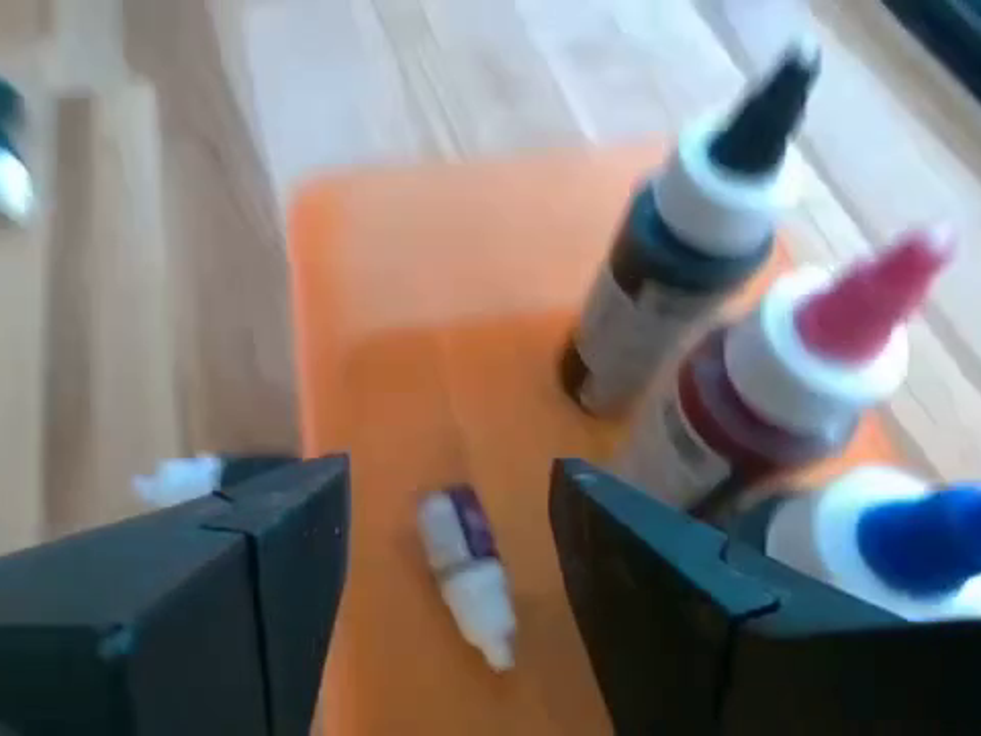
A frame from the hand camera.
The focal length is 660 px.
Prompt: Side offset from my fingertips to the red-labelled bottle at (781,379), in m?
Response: 0.060 metres to the right.

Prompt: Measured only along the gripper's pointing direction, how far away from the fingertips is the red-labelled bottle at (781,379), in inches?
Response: 0.6 inches.

